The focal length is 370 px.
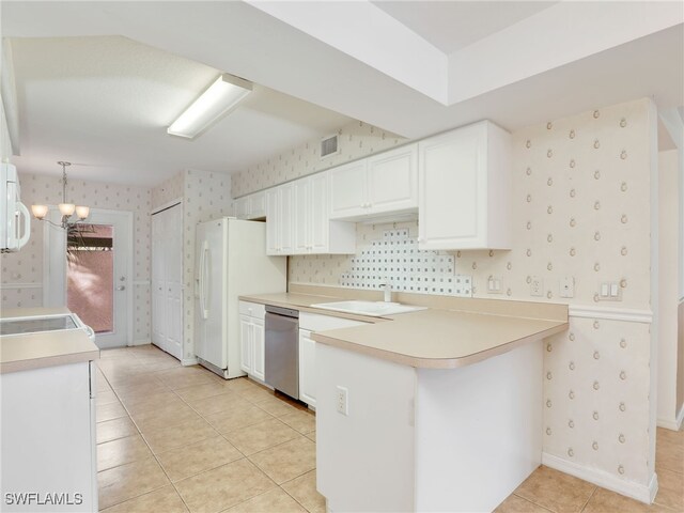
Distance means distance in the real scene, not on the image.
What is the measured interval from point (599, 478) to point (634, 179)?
170 cm

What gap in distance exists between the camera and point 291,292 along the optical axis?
4.43 m

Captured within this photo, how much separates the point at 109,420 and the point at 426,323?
2.67 meters

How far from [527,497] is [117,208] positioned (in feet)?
20.1

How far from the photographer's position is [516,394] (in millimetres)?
2051

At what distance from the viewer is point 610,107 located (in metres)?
2.10

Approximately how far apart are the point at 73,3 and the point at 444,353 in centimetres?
189

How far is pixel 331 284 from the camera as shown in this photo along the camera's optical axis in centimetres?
386

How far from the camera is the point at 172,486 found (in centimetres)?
210

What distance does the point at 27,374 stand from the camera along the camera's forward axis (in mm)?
1396

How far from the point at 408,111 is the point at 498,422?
5.89 feet

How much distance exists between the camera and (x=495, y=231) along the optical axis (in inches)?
92.4

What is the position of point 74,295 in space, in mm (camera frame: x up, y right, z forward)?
(-561, -3850, 5328)

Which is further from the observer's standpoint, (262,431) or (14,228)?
(262,431)

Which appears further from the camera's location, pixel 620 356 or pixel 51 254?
pixel 51 254

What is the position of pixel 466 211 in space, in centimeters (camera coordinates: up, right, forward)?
(29, 80, 239)

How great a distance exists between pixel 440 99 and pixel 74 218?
550 centimetres

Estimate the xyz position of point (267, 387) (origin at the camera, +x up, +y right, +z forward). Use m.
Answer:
(-1.33, -0.75, 3.76)

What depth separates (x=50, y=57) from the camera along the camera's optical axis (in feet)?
7.29

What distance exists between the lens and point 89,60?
226 centimetres

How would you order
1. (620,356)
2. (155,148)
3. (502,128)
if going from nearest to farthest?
(620,356) < (502,128) < (155,148)

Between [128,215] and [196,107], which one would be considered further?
[128,215]

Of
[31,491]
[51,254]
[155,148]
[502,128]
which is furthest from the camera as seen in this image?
[51,254]
